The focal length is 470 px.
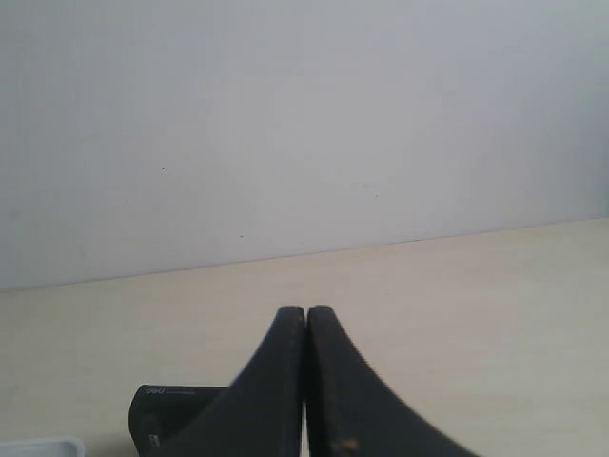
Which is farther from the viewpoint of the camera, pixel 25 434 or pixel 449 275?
pixel 449 275

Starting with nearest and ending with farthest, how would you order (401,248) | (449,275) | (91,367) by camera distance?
(91,367), (449,275), (401,248)

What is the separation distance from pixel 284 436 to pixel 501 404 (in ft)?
1.29

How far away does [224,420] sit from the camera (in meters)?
0.07

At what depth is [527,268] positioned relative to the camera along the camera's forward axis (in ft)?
1.93

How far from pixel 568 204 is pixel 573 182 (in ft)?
0.11

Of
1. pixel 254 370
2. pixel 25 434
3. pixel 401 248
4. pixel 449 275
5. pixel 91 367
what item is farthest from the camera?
pixel 401 248

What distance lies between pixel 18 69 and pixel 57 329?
0.34m

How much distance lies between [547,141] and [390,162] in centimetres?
21.1

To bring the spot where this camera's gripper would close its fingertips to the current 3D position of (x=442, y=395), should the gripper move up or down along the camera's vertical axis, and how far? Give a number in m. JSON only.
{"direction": "down", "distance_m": 0.131}

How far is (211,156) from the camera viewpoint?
2.168 feet

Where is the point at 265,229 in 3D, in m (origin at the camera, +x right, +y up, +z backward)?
(-0.058, -0.030, -0.706)

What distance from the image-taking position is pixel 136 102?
2.074 ft

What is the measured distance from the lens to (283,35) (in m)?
0.59

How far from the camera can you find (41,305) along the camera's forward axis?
690 millimetres

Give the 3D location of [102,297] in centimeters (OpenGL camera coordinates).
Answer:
(-29.1, -12.7, -68.5)

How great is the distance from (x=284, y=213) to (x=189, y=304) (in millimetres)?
185

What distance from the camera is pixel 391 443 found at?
0.06 metres

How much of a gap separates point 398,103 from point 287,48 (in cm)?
16.2

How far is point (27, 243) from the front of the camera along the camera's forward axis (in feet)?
2.37

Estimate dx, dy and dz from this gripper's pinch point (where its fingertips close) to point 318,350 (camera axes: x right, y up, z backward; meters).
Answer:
(0.003, 0.004, 0.028)

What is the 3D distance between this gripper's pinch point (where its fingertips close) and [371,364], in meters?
0.37

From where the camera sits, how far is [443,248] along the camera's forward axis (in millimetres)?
668

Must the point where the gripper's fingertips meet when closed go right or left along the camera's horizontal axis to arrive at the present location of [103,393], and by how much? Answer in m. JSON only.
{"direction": "left", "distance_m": 0.204}

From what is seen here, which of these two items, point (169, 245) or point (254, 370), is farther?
point (169, 245)

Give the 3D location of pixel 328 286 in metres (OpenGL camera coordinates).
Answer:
(0.034, -0.101, -0.619)

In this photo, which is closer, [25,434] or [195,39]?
[25,434]
